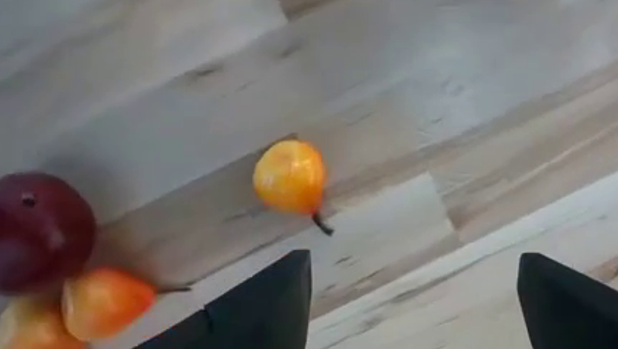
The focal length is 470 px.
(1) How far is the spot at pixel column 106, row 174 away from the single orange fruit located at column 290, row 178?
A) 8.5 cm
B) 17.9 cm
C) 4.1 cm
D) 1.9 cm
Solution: A
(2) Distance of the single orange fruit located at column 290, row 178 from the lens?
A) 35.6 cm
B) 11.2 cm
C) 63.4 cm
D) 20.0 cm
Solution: D
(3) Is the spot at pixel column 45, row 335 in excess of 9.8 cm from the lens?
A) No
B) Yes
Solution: B
